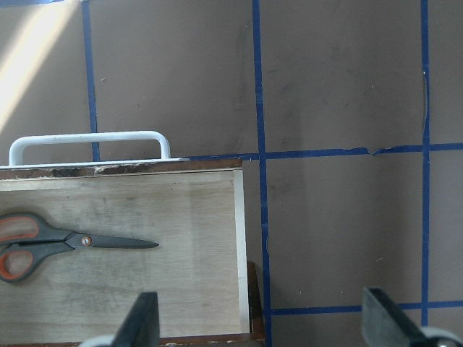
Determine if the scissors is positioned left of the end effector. yes
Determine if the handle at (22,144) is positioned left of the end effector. yes
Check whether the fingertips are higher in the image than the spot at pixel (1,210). no
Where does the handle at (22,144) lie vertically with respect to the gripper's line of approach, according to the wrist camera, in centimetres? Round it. up 7 centimetres
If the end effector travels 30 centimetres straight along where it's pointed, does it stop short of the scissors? no
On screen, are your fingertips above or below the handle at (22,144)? below
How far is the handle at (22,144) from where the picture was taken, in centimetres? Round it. 35 centimetres
